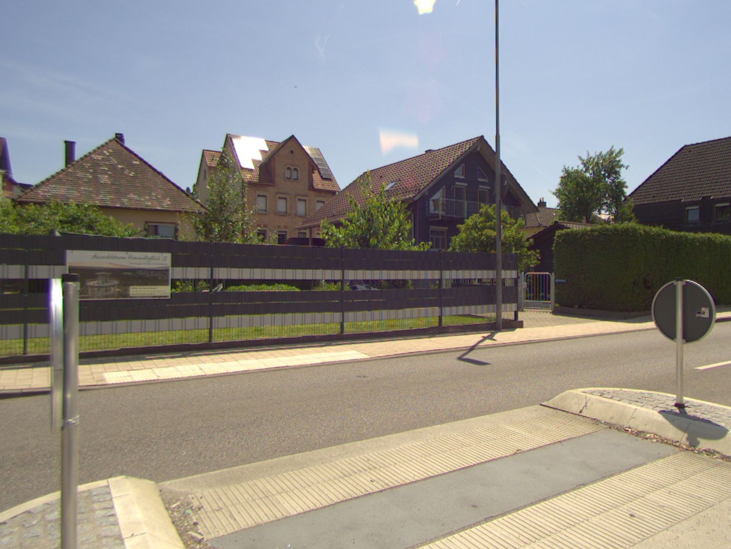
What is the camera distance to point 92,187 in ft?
91.2

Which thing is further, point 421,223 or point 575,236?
point 421,223

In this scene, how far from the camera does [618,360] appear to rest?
7.93m

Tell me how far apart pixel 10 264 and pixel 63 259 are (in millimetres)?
613

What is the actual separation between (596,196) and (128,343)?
993 inches

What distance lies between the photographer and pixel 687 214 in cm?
3712

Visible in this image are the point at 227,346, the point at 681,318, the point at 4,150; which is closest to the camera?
the point at 681,318

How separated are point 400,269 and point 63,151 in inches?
1232

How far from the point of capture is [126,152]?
30.5m

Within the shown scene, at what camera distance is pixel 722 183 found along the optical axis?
3332 centimetres

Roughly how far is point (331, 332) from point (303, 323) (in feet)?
2.55

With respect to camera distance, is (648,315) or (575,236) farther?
(575,236)

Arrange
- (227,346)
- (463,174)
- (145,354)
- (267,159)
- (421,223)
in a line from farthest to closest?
(267,159)
(463,174)
(421,223)
(227,346)
(145,354)

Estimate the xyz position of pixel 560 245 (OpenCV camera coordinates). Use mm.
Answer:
(6727, -966, 16960)

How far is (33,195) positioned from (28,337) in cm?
2157

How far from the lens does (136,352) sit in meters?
7.94

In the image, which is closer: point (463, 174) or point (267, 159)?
point (463, 174)

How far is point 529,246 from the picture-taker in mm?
23413

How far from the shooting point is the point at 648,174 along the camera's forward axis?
3888cm

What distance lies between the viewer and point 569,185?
29047mm

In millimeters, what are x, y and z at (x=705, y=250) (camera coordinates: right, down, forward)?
(12571, -847, 17904)

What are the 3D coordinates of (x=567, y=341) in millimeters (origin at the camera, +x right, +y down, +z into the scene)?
(4110, 1306, 10040)

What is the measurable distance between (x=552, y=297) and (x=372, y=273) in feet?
31.0
